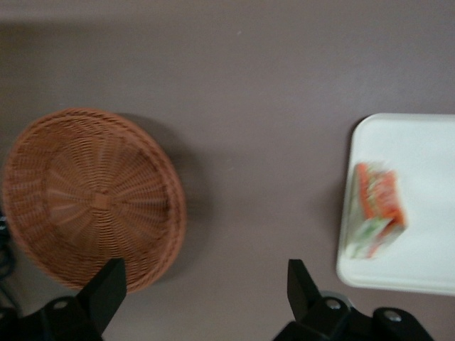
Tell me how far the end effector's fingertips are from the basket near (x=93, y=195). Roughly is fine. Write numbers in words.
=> Three hundred fifty-three millimetres
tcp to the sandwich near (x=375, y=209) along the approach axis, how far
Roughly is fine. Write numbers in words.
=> One hundred eighty-four millimetres
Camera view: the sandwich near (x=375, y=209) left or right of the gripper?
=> Right
